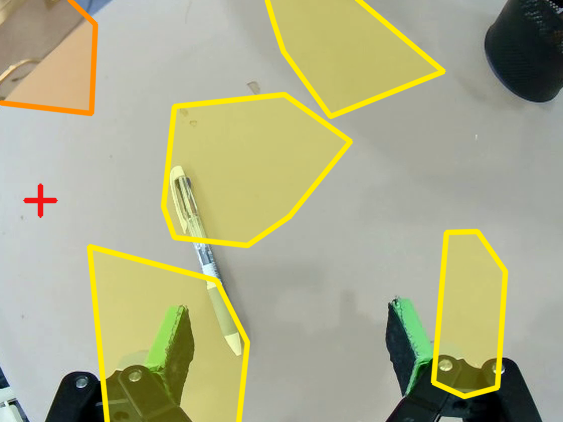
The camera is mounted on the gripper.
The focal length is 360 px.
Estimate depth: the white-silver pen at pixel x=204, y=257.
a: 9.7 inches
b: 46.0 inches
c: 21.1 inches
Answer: a
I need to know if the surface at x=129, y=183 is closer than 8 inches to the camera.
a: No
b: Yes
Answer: a
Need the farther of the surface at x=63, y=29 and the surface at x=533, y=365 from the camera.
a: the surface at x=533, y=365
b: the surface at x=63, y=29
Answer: b
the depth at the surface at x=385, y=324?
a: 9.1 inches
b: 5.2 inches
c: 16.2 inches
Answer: a
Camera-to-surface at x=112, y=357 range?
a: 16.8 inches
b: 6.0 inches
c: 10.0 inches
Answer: c
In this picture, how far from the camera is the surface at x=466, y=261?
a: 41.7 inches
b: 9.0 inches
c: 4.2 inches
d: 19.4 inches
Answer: b
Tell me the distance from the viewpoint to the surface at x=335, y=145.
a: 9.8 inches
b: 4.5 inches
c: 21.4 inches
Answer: a
